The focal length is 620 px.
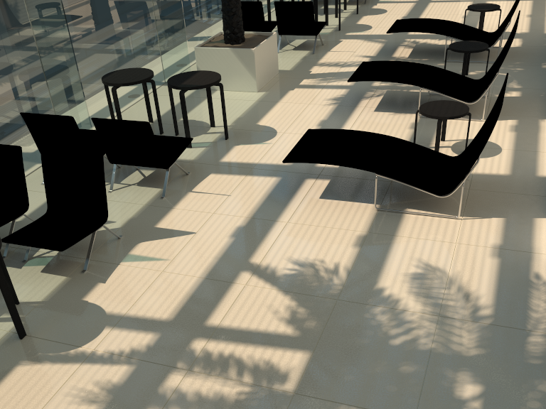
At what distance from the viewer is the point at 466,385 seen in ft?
13.5

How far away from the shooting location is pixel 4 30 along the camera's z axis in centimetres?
724

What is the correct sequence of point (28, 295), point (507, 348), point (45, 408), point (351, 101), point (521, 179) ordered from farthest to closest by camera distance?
point (351, 101), point (521, 179), point (28, 295), point (507, 348), point (45, 408)

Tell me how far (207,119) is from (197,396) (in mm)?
5508

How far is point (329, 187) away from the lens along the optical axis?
6.93 meters

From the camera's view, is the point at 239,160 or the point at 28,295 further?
the point at 239,160

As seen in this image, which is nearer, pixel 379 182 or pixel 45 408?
pixel 45 408

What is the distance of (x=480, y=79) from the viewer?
899 centimetres

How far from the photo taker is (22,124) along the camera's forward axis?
7.58 meters

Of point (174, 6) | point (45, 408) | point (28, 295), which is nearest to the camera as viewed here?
point (45, 408)

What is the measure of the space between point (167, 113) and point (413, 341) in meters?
5.94

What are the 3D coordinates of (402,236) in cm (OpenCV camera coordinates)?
(122, 31, 591)

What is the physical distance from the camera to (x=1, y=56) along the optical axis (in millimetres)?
7218

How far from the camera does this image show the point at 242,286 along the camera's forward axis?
5325 mm

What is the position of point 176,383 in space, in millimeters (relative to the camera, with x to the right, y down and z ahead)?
(-691, 1273, 4297)

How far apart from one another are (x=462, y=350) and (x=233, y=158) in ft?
13.6

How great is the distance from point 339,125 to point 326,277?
3605mm

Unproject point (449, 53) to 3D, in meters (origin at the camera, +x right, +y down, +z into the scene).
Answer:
(3.01, -2.53, 11.15)

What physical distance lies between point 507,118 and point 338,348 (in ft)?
16.7

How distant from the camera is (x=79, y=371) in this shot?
14.7 feet

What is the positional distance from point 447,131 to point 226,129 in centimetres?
282

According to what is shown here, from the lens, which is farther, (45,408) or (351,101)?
(351,101)

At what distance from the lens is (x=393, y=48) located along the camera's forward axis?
11648 mm
